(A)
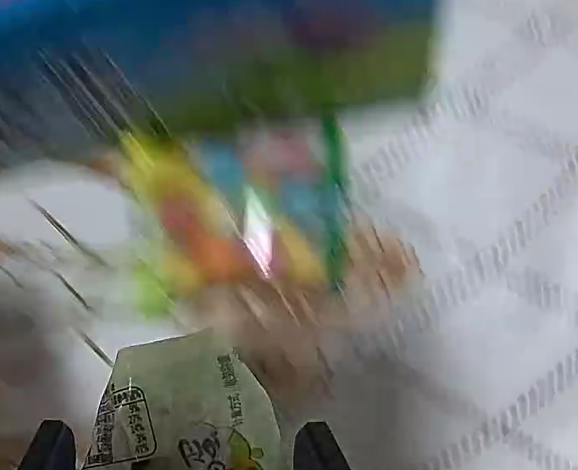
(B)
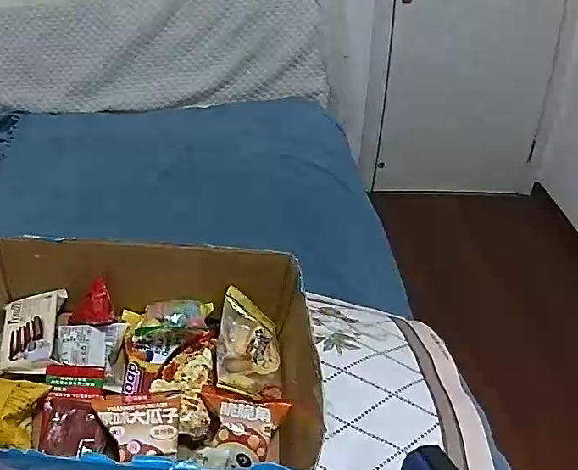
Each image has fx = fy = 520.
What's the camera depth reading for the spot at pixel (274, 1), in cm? 163.8 cm
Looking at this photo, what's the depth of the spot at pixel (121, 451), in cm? 41.7 cm
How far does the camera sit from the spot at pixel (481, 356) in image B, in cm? 160.9 cm
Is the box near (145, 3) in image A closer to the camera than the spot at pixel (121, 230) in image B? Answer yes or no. yes
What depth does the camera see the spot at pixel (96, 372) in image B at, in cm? 49.0 cm
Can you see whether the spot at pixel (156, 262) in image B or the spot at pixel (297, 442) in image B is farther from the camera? the spot at pixel (156, 262) in image B
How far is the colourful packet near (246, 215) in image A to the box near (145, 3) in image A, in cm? 10.6 cm
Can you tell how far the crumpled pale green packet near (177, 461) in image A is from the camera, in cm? 10.6 cm
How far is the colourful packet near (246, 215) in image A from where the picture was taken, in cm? 22.1 cm
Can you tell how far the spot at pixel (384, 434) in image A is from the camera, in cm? 20.2 cm
